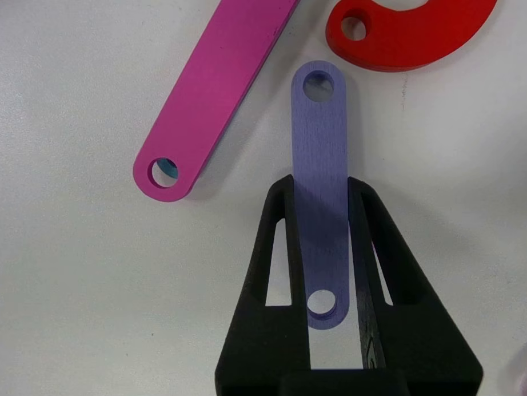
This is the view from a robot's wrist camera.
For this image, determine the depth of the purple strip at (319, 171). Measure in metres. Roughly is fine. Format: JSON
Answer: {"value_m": 0.11}
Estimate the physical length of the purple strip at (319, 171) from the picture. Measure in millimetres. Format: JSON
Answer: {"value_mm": 87}
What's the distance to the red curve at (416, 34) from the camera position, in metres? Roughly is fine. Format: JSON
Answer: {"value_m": 0.12}
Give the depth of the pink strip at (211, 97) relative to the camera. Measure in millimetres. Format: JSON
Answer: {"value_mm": 115}
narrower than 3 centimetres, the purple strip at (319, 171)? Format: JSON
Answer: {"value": true}
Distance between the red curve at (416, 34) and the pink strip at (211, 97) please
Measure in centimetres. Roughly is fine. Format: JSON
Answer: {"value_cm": 7}
